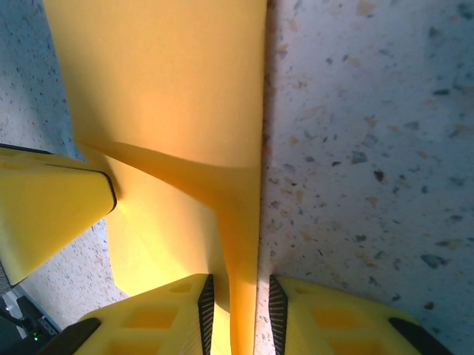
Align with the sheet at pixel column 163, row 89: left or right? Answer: The sheet at pixel column 163, row 89? left.
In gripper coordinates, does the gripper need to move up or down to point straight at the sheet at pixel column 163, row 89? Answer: The gripper should go up.
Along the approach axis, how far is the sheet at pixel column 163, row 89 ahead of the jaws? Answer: Something like 1.0 inches.
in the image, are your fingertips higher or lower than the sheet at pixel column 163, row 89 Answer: In the image, the fingertips appear lower than the sheet at pixel column 163, row 89.
